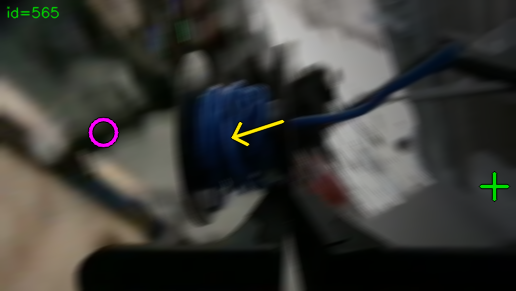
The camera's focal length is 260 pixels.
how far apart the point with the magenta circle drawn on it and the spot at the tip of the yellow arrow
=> 0.67 m
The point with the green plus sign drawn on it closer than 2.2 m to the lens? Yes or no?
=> no
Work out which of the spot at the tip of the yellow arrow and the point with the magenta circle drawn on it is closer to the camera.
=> the spot at the tip of the yellow arrow
